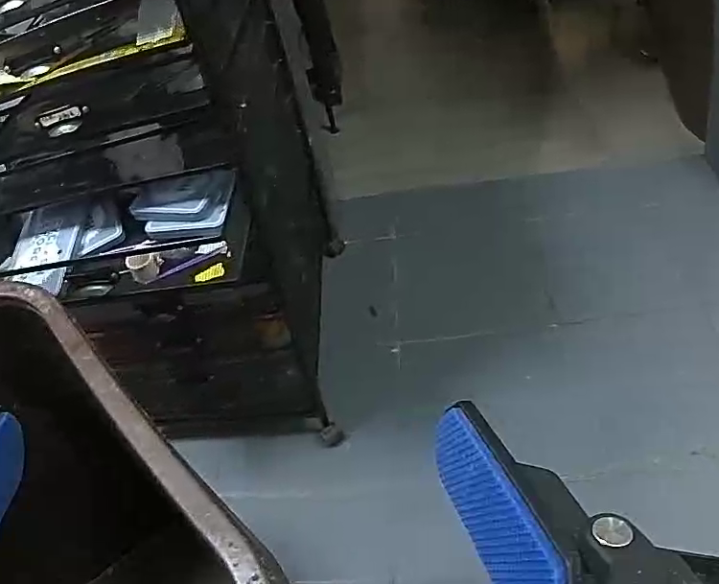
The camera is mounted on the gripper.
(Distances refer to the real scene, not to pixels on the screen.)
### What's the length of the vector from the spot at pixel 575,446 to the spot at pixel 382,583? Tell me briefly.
Roughly 35.8 cm.

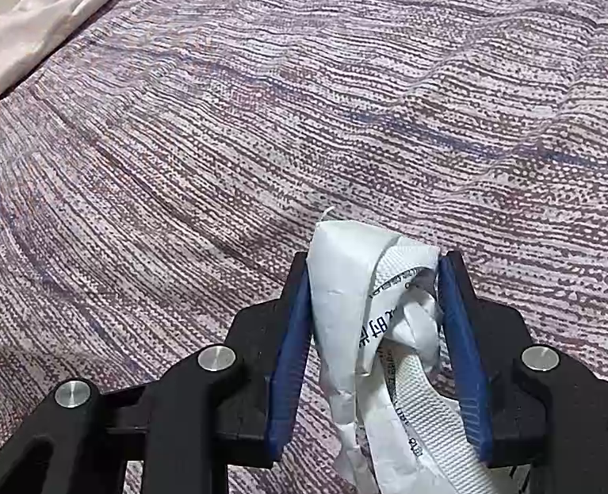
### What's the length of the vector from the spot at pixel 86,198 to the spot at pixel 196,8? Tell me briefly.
Roughly 20.5 cm.

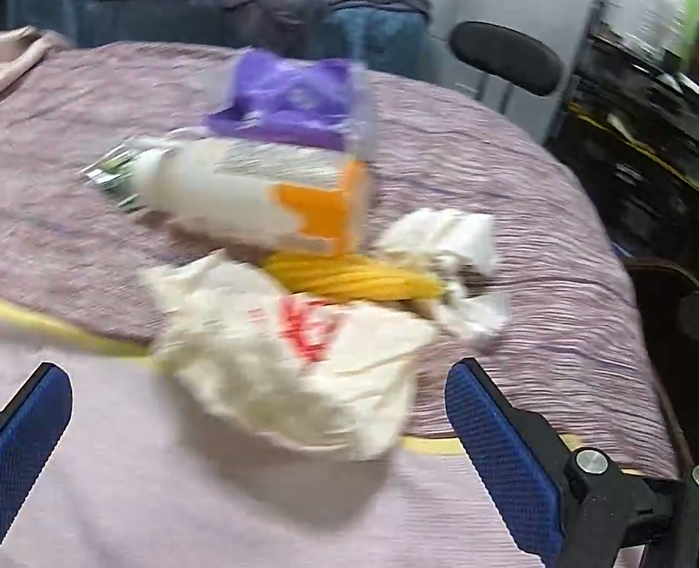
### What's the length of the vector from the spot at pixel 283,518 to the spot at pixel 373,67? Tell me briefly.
Roughly 98.5 cm.

